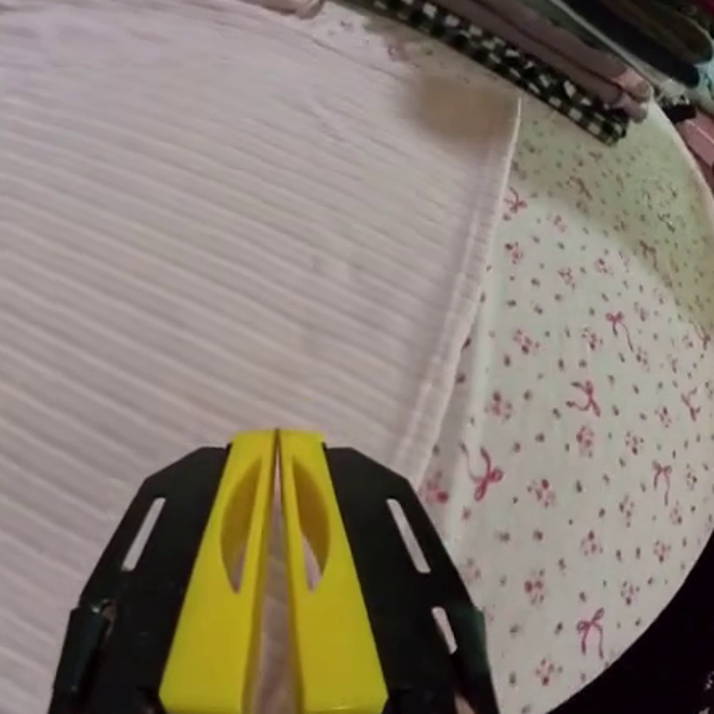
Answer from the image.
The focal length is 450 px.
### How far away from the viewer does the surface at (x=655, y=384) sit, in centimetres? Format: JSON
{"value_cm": 33}

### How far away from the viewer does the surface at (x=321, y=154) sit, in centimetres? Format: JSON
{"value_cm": 29}

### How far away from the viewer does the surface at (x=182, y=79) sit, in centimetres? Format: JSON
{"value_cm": 29}

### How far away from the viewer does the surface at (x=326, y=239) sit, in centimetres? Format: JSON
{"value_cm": 26}

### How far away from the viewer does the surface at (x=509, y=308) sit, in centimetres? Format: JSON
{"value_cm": 30}

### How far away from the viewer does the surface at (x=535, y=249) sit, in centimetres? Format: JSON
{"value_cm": 34}

